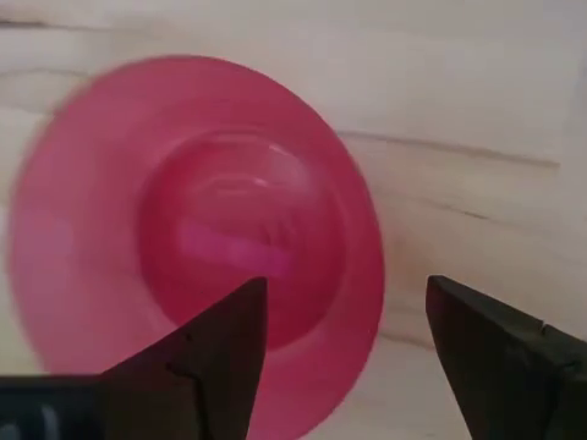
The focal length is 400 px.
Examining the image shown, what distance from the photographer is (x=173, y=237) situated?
6.54 inches

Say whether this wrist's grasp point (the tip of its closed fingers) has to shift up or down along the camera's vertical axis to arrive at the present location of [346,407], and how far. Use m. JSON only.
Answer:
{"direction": "down", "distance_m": 0.054}

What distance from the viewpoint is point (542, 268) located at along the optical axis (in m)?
0.13

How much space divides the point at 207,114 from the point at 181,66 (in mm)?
21

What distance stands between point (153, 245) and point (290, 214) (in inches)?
2.44

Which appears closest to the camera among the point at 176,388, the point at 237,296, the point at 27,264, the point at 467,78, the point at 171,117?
the point at 176,388

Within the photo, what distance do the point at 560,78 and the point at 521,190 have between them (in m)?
0.04

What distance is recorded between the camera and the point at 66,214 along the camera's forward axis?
17.8 centimetres

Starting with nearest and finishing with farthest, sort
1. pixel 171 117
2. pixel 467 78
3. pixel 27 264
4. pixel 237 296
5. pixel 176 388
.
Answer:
pixel 176 388 < pixel 237 296 < pixel 467 78 < pixel 171 117 < pixel 27 264

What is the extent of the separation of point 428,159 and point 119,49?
130 mm

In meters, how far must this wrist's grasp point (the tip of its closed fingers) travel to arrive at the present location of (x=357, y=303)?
0.04

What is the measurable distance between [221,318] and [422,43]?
114mm

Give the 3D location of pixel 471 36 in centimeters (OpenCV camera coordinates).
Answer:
(6.0, -6.2, 13.0)

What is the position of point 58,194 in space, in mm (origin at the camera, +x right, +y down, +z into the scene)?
(-104, -11, 178)

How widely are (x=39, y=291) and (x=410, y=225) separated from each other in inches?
6.57

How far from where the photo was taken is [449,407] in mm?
143

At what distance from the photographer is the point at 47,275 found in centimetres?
18.3

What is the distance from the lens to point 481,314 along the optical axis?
0.251 ft

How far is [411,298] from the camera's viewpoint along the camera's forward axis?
14.3 centimetres

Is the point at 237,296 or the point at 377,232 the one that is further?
the point at 377,232

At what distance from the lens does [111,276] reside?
0.574 ft

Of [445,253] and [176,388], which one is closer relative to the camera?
[176,388]

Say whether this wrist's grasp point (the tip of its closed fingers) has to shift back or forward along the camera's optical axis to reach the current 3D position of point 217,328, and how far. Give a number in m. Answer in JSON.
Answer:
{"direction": "back", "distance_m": 0.034}

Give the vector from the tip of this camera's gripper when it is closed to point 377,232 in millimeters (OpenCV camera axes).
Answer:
(16, -14, 35)

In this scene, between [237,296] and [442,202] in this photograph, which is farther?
[442,202]

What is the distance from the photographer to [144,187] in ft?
0.55

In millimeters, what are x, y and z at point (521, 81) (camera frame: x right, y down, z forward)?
(76, -46, 128)
